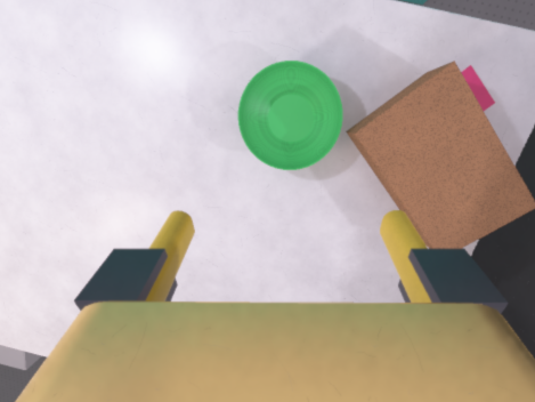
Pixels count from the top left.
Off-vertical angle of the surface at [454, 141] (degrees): 90
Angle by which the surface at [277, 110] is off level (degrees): 1
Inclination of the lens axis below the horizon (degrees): 71
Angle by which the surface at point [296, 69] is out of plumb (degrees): 41
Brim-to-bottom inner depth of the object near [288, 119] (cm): 3.5
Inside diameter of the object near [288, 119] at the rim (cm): 14.0
